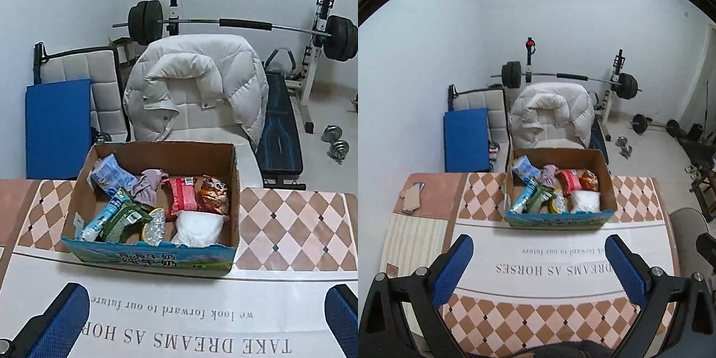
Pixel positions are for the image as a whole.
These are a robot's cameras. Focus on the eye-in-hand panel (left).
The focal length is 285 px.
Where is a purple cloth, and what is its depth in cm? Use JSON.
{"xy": [149, 184], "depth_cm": 68.2}
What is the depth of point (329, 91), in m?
2.326
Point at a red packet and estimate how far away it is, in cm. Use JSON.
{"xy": [183, 192], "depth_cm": 67.1}
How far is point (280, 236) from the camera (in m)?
0.655
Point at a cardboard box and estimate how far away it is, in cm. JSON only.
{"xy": [234, 186], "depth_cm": 63.3}
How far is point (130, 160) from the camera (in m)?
0.703
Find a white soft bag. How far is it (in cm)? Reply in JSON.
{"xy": [199, 228], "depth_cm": 58.7}
